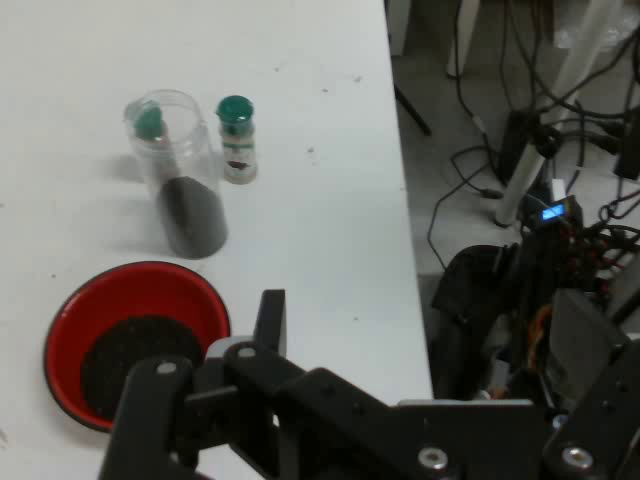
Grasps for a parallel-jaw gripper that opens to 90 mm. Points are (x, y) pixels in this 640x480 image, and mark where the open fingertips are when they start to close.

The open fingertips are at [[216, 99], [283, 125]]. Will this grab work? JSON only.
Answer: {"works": false, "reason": "slips"}

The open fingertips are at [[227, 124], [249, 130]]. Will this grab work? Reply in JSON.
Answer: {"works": false, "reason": "too_narrow"}

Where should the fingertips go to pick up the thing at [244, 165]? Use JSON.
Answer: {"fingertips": [[209, 132], [265, 125]]}

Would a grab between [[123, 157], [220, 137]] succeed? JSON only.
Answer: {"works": true}

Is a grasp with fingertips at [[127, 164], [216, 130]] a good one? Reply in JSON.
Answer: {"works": true}

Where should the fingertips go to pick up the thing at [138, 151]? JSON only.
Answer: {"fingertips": [[121, 154], [219, 131]]}

